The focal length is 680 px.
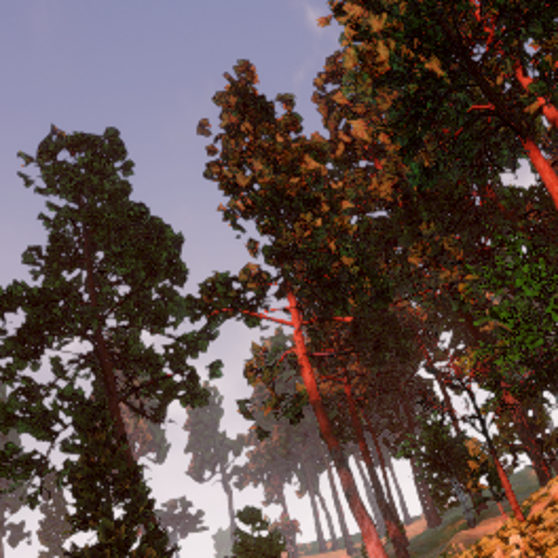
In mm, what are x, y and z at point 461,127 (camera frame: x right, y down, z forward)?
(5985, -4856, 20957)

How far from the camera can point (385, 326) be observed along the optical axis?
2045 inches

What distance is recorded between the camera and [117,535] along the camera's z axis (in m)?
30.3

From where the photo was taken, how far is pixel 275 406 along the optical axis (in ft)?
114

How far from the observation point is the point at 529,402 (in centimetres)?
5261

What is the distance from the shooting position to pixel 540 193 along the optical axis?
132 feet

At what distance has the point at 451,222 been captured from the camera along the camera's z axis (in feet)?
149

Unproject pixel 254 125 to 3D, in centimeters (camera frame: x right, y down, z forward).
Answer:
(-95, -897, 4066)

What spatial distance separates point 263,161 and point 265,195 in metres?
2.45

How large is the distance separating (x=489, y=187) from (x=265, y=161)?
1584 centimetres

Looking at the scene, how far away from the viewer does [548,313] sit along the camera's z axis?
30607mm

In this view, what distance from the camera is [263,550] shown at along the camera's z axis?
148 feet

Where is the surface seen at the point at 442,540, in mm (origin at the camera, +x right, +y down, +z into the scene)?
(13438, 20901, 52402)

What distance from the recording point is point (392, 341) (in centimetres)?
4973

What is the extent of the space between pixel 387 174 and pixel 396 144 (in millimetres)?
17833
